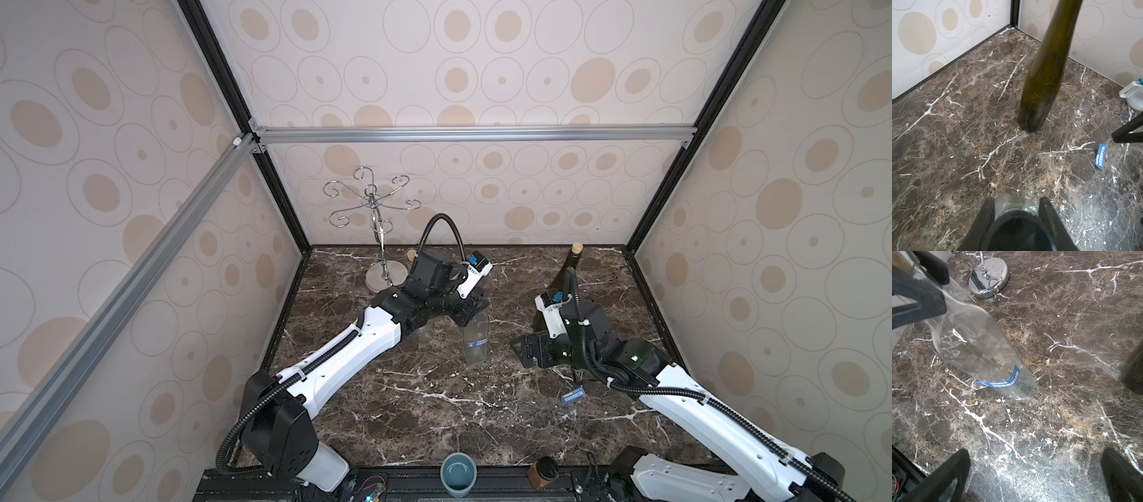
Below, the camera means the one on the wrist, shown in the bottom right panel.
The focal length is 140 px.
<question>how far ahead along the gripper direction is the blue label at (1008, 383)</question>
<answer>About 0.102m</answer>
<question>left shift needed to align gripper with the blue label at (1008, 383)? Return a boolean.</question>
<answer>True</answer>
